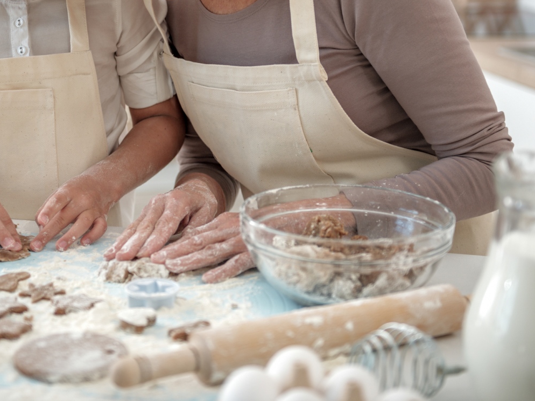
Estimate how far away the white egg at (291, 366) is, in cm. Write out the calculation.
Opposite edges: (265, 368), (323, 368)
Real span ≈ 5.3 cm
Span in pixels = 323 - 265 = 58 px
Focal length ≈ 760 px
Depth = focal length * real span / span in pixels = 760 * 5.3 / 58 = 69.4 cm
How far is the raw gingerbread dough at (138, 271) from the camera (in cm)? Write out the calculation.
Opposite edges: (98, 274), (167, 269)
Real span ≈ 10.0 cm
Span in pixels = sqrt((167 - 98)^2 + (274 - 269)^2) = 69 px
Depth = focal length * real span / span in pixels = 760 * 10.0 / 69 = 110.1 cm
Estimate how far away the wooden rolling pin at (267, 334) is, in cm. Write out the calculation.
Opposite edges: (113, 376), (467, 300)
Real span ≈ 39.6 cm
Span in pixels = sqrt((467 - 113)^2 + (376 - 300)^2) = 362 px
Depth = focal length * real span / span in pixels = 760 * 39.6 / 362 = 83.1 cm
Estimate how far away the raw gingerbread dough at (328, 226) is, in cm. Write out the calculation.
Opposite edges: (304, 229), (347, 233)
Real span ≈ 6.2 cm
Span in pixels = sqrt((347 - 304)^2 + (233 - 229)^2) = 43 px
Depth = focal length * real span / span in pixels = 760 * 6.2 / 43 = 109.6 cm
